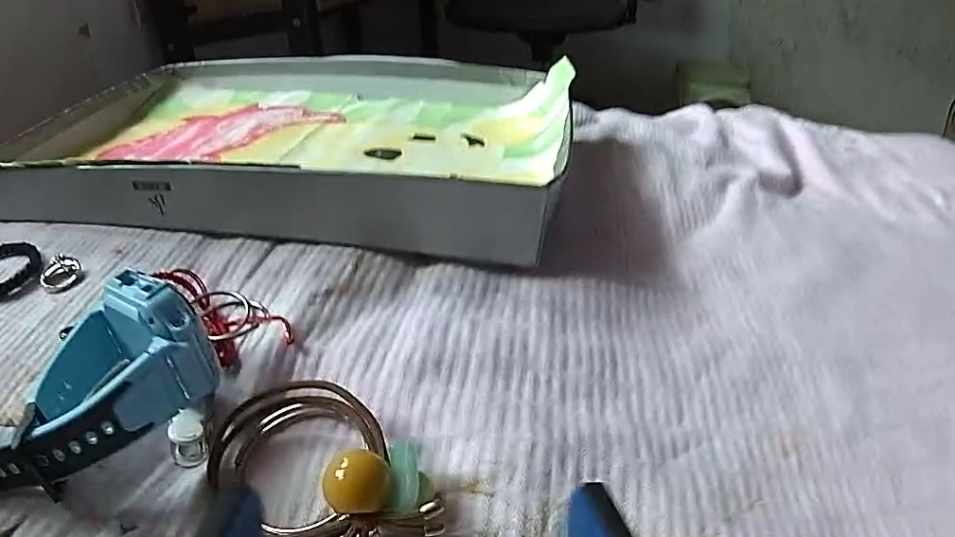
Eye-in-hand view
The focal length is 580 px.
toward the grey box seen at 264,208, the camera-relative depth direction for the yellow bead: farther
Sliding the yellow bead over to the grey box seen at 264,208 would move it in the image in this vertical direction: up.
